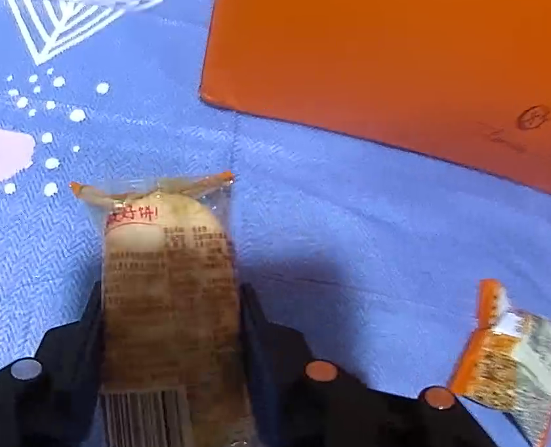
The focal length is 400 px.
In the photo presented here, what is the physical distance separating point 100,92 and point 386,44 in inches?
4.90

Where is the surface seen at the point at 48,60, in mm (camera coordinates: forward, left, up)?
(163, 108, 80)

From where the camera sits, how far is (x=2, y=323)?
11.0 centimetres

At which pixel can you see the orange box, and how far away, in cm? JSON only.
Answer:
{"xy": [408, 14], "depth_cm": 12.7}

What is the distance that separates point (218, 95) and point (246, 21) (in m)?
0.042

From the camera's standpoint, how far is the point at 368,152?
0.192 m

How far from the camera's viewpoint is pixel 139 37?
185 millimetres

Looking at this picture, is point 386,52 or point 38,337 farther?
point 386,52

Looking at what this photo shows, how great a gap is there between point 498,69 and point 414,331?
0.371 feet

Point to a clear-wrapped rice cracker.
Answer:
[164, 274]

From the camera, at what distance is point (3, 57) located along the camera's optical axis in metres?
0.156

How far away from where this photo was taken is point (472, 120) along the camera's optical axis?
0.577 ft

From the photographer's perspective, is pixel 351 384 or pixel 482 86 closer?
pixel 351 384

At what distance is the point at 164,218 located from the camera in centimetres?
11.0

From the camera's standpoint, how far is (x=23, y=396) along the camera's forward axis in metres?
0.062

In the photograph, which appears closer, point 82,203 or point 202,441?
point 202,441

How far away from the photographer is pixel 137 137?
0.158 metres

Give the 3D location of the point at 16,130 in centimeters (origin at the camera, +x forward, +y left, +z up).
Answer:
(14.2, 10.8, 3.9)

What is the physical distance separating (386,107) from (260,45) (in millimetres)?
64
